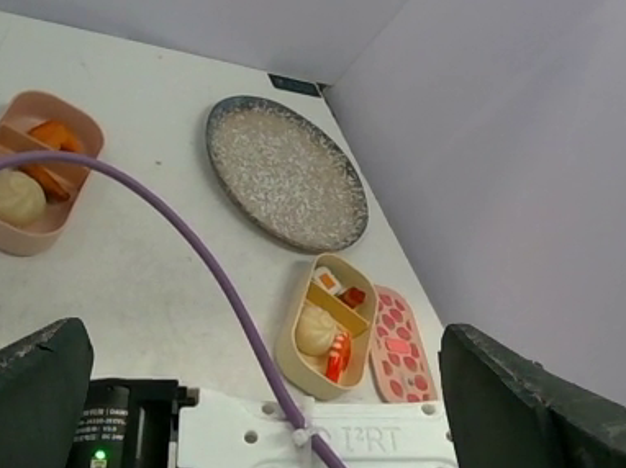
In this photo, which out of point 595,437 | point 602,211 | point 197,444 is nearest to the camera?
point 595,437

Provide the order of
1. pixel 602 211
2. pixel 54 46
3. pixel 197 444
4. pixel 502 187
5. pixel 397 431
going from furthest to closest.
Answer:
pixel 502 187, pixel 602 211, pixel 54 46, pixel 397 431, pixel 197 444

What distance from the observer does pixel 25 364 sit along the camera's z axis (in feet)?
0.37

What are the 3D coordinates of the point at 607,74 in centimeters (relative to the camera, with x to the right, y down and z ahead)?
(37.4, -20.2, 84.2)

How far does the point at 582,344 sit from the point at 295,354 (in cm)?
41.4

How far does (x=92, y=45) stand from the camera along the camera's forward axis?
2.728 feet

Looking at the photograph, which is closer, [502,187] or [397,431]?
[397,431]

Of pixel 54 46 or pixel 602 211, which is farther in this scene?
pixel 602 211

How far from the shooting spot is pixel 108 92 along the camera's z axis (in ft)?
2.63

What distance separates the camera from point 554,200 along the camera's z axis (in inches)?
34.91

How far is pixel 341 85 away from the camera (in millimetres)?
1159

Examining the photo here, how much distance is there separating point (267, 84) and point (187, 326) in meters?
0.50

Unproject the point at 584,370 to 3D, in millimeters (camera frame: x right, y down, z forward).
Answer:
(358, 182, 856)

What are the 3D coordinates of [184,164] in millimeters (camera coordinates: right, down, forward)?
(-162, -87, 809)

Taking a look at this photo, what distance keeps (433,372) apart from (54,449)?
0.79 m

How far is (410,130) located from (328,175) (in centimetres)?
17.3

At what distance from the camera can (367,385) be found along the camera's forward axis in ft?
2.57

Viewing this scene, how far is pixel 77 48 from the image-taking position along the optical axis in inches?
31.87

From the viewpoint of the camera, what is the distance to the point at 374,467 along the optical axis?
1.033 ft

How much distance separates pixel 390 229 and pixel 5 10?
0.61 metres

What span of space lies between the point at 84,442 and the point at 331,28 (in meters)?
0.87

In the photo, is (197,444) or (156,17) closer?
(197,444)

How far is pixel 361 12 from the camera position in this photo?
1038 mm
